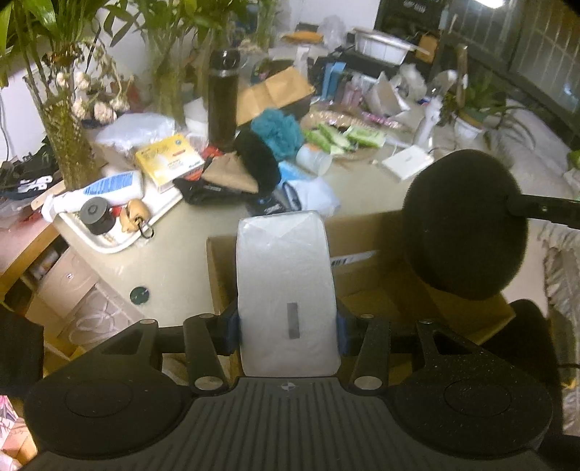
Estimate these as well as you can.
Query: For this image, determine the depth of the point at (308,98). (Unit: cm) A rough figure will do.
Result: 68 centimetres.
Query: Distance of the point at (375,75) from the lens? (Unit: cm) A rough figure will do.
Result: 82 centimetres.
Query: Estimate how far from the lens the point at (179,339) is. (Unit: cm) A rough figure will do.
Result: 9 centimetres.
